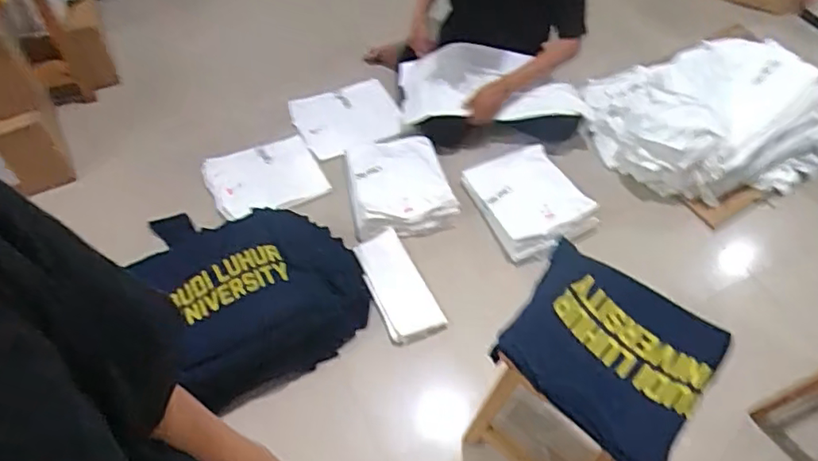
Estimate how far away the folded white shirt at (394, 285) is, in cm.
164.0
